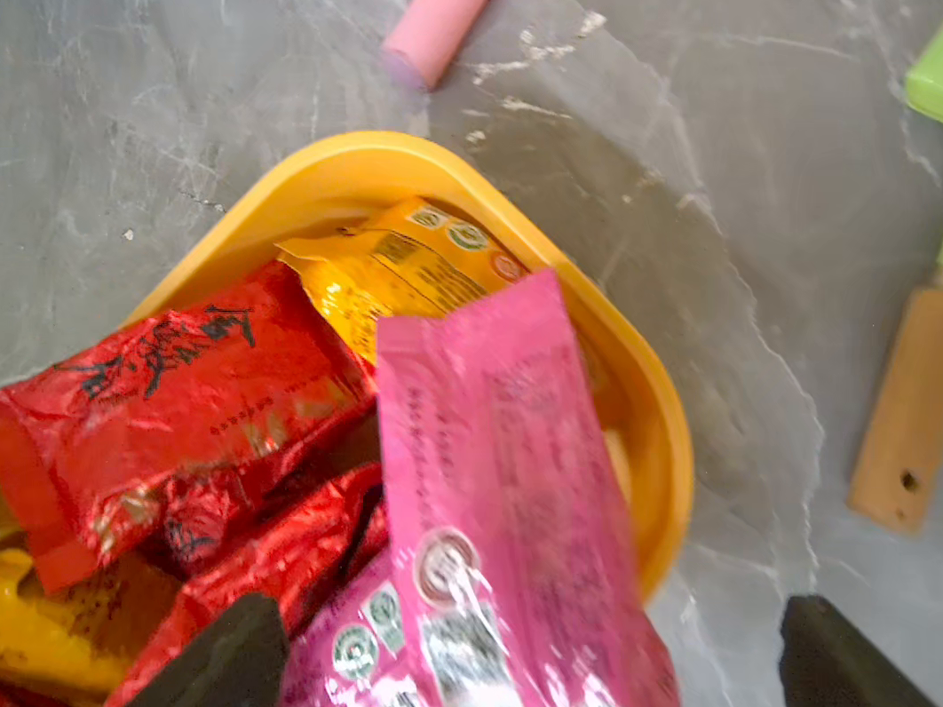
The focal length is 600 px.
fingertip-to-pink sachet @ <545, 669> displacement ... 1 centimeter to the right, then 3 centimeters down, then 2 centimeters forward
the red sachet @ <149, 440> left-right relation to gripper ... Left
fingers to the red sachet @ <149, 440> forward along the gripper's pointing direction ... 7 centimeters
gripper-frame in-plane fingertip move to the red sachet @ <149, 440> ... 10 centimeters left, then 2 centimeters down
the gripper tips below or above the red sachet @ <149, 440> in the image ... Below
